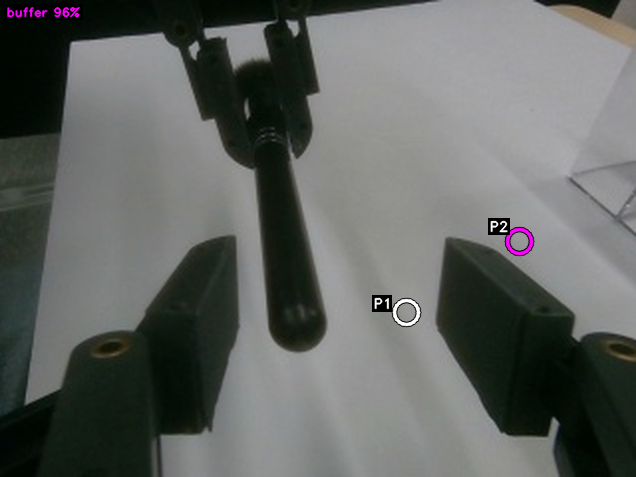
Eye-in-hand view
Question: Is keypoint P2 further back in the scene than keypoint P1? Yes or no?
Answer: yes

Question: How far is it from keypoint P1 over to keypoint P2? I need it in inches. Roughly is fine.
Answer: 3

